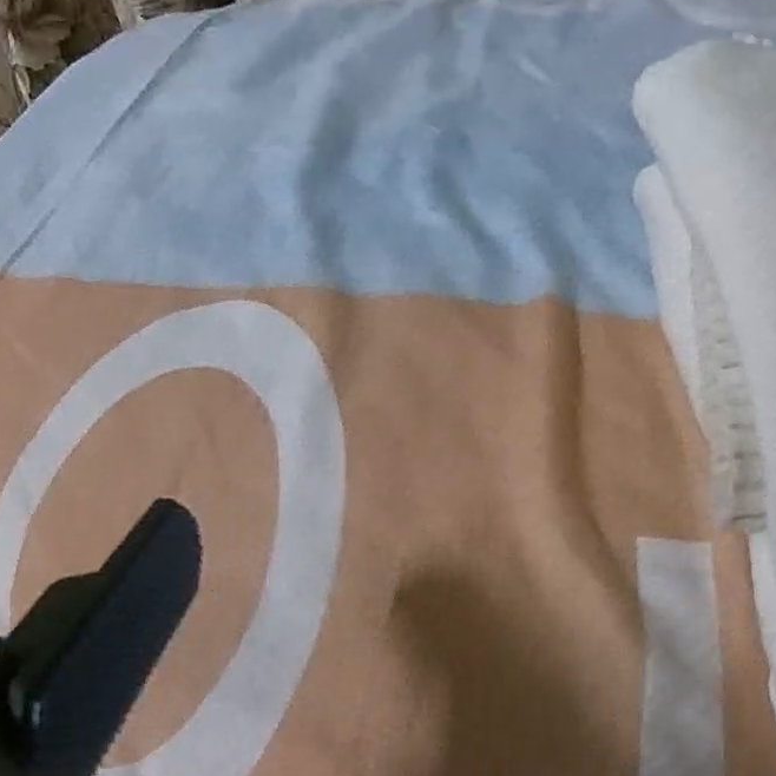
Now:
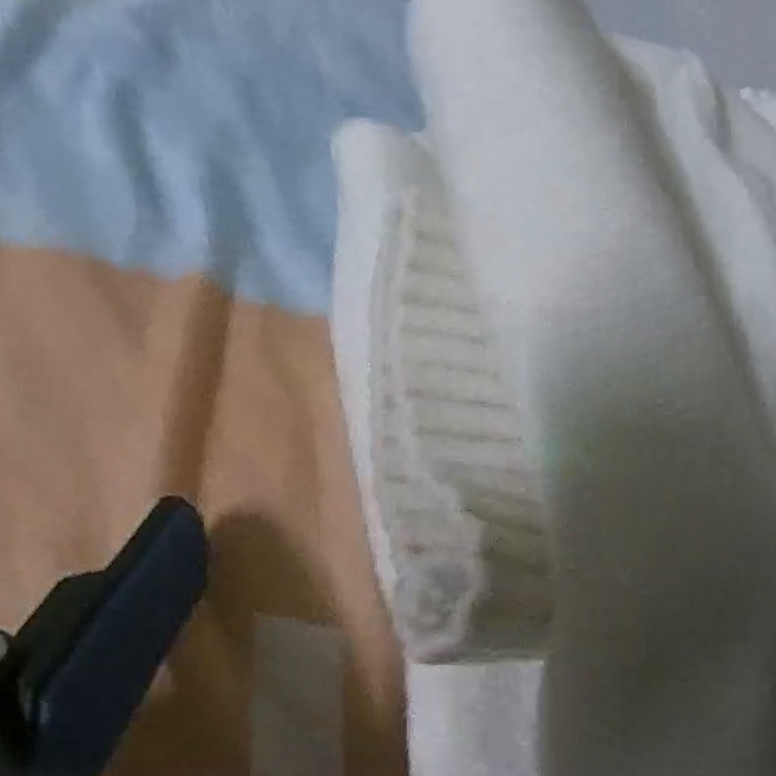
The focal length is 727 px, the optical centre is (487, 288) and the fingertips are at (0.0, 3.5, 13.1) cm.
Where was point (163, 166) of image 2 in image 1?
[492, 223]
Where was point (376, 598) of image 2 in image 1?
[732, 515]
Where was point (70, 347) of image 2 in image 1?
[448, 362]
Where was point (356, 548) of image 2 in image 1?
[711, 479]
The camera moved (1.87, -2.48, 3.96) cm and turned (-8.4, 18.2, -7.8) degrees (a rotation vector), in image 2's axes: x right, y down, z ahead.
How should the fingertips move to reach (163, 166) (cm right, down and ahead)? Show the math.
Match in image 1: (492, 223)
Lens distortion: too large to triangulate
Depth ≈ 16.6 cm
Right of the camera ≈ -8.1 cm
Down from the camera ≈ -3.0 cm
From the fingertips = (right, down, depth) - fingertips = (-8.1, -3.0, 16.6) - (0.0, 3.5, 13.1) = (-8.1, -6.5, 3.5) cm
Would closing now pinch that exact spot? no
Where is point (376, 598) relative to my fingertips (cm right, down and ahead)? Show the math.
Match in image 1: (732, 515)
Lens distortion: significant, but it mostly cancels in the depth
With the camera's turn undone = (732, 515) rotated by (8.4, -18.2, 7.8) degrees = (466, 408)
Parallax in y = 408 - 598 = -190 px
Pixels from centre = 408 - 288 = 120 px
Depth = (focal length × move down - pixels from centre × move ahead) / parallax = (727 × (-2.48) - 120 × 3.96) / (-190) = (-1802.96 - 475.2) / (-190) = -2278.16 / (-190) = 12.0 cm
Right of the camera ≈ -2.0 cm
Down from the camera ≈ 5.5 cm
From the fingertips = (right, down, depth) - fingertips = (-2.0, 5.5, 12.0) - (0.0, 3.5, 13.1) = (-2.0, 2.0, -1.1) cm
Would closing now pinch that exact spot? maybe
